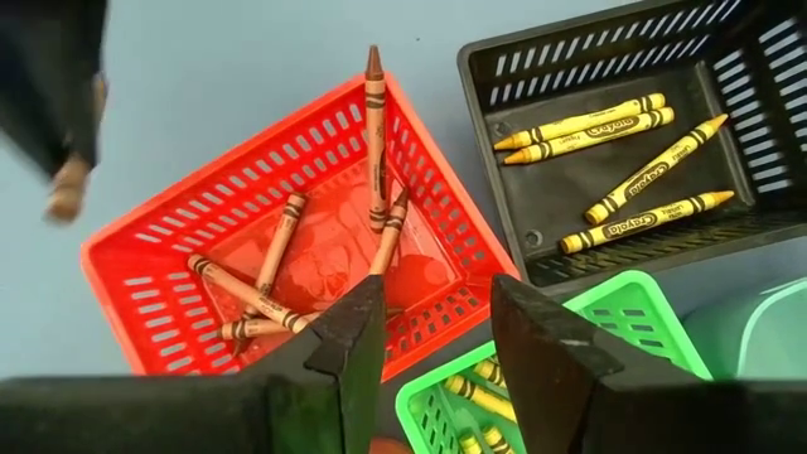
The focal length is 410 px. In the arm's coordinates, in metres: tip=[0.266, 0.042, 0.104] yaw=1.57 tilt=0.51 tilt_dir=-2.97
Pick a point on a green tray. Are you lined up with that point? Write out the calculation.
Green tray: at (626, 304)
Spot straight below the gripper: (439, 288)
Error right in the image ≈ 0.079 m
Error up in the image ≈ -0.006 m
Image right, in the arm's axes = (cos(yaw), sin(yaw)) = (cos(1.57), sin(1.57)) = (0.001, 1.000)
Image up, in the arm's axes = (-sin(yaw), cos(yaw)) = (-1.000, 0.001)
Move = error right × image right + error up × image up = 0.079 × (0.001, 1.000) + (-0.006) × (-1.000, 0.001) = (0.006, 0.079) m
New position = tip + move = (0.266, 0.042) + (0.006, 0.079) = (0.272, 0.121) m
Length of the move = √(0.006² + 0.079²) = 0.079 m
Lined up (within 0.02 m)? 0.079 ≥ 0.02, so no
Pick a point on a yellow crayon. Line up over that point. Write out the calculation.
Yellow crayon: at (673, 155)
Spot straight below the gripper: (439, 288)
Error right in the image ≈ 0.121 m
Error up in the image ≈ 0.067 m
Image right, in the arm's axes = (cos(yaw), sin(yaw)) = (cos(1.57), sin(1.57)) = (0.001, 1.000)
Image up, in the arm's axes = (-sin(yaw), cos(yaw)) = (-1.000, 0.001)
Move = error right × image right + error up × image up = 0.121 × (0.001, 1.000) + 0.067 × (-1.000, 0.001) = (-0.067, 0.121) m
New position = tip + move = (0.266, 0.042) + (-0.067, 0.121) = (0.199, 0.163) m
Length of the move = √((-0.067)² + 0.121²) = 0.138 m
Lined up already (within 0.02 m)? 0.138 ≥ 0.02, so no
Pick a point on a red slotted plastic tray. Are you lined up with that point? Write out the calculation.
Red slotted plastic tray: at (211, 216)
Spot straight below the gripper: (439, 288)
Error right in the image ≈ -0.110 m
Error up in the image ≈ 0.035 m
Image right, in the arm's axes = (cos(yaw), sin(yaw)) = (cos(1.57), sin(1.57)) = (0.001, 1.000)
Image up, in the arm's axes = (-sin(yaw), cos(yaw)) = (-1.000, 0.001)
Move = error right × image right + error up × image up = -0.110 × (0.001, 1.000) + 0.035 × (-1.000, 0.001) = (-0.035, -0.110) m
New position = tip + move = (0.266, 0.042) + (-0.035, -0.110) = (0.231, -0.068) m
Length of the move = √((-0.035)² + (-0.110)²) = 0.115 m
Lined up (within 0.02 m)? 0.115 ≥ 0.02, so no
